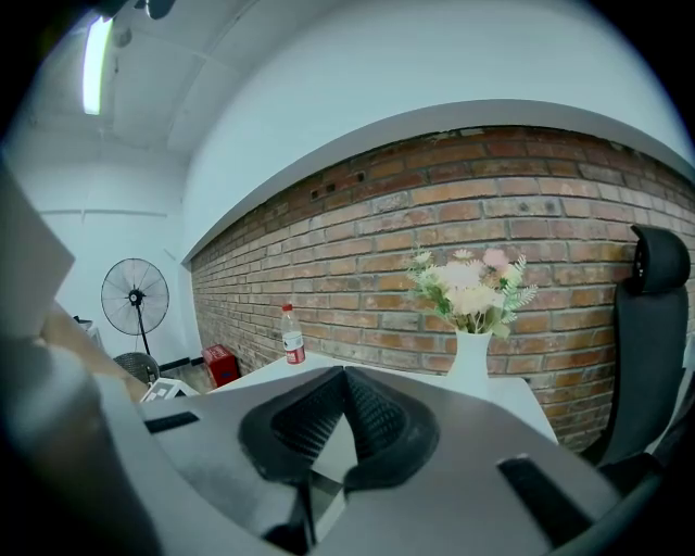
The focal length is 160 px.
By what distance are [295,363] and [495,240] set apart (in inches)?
25.64

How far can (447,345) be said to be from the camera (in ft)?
1.262

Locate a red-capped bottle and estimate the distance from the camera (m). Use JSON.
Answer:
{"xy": [292, 336], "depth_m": 0.474}

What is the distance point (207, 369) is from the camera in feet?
3.186

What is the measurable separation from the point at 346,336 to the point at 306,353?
0.684 feet

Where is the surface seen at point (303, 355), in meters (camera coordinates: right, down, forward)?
(-0.144, 0.234, 0.491)

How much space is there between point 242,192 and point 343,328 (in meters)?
0.705

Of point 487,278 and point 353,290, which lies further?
point 353,290

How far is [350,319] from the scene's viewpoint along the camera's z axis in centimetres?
52.7

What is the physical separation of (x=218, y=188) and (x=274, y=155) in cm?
58.2

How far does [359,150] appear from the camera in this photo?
40.6 cm

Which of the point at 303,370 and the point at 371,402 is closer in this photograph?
the point at 371,402

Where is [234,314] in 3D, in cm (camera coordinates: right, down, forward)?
(-77.4, 21.4, 96.9)

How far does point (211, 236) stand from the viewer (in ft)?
3.158

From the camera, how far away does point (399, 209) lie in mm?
428

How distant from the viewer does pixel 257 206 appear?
75.9 centimetres

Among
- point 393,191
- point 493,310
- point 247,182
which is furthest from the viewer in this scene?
point 247,182

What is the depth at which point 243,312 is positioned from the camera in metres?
0.888
